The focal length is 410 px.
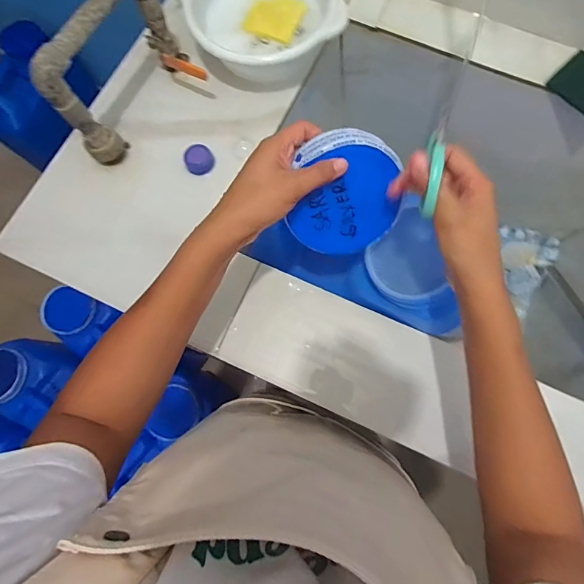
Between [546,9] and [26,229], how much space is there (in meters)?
0.805

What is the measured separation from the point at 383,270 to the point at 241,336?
0.193 m

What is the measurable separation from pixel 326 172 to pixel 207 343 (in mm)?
272

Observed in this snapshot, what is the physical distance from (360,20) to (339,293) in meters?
0.430

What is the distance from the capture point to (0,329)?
147.2 cm

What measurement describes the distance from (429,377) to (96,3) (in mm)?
568

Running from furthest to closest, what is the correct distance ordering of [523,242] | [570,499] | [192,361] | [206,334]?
1. [192,361]
2. [523,242]
3. [206,334]
4. [570,499]

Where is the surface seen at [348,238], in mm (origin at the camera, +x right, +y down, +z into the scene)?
(58, -56, 409)

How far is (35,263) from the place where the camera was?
0.645 metres

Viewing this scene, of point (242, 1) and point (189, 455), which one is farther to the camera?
point (242, 1)

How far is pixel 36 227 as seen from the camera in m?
0.614

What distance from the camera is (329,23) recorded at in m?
0.513

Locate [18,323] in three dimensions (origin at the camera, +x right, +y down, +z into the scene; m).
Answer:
(-0.943, 0.099, 1.495)

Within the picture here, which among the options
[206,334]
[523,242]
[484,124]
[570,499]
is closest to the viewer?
[570,499]

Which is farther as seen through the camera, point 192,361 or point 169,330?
point 192,361

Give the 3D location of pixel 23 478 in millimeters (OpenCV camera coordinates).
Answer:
(-166, 114, 278)

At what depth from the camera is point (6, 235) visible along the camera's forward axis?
0.583 meters

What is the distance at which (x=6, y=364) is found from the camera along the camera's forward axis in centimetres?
101.3

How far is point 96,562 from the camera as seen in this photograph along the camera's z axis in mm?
221

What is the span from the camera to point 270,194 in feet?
1.092

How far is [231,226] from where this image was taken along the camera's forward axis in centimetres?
33.4

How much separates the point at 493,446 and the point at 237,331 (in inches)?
12.14

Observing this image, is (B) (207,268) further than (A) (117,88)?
No
